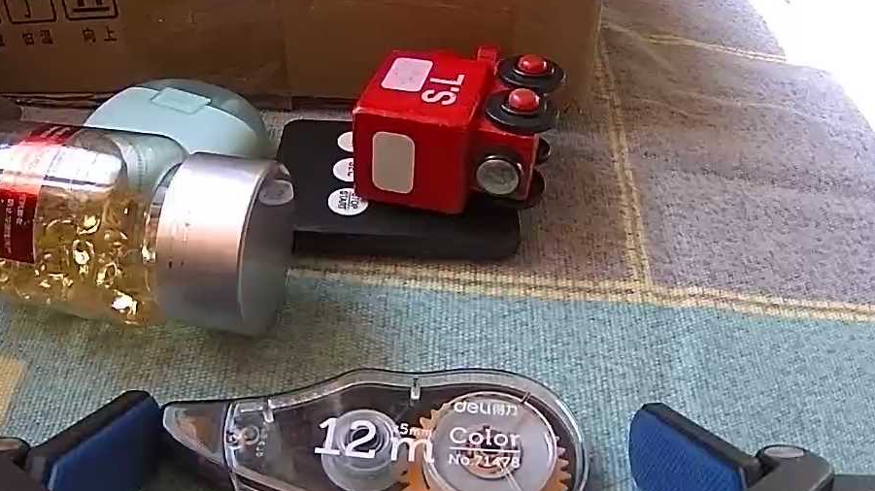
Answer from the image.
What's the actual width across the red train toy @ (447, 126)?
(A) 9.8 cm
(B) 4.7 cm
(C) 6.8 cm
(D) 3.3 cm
B
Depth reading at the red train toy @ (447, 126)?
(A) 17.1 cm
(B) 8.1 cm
A
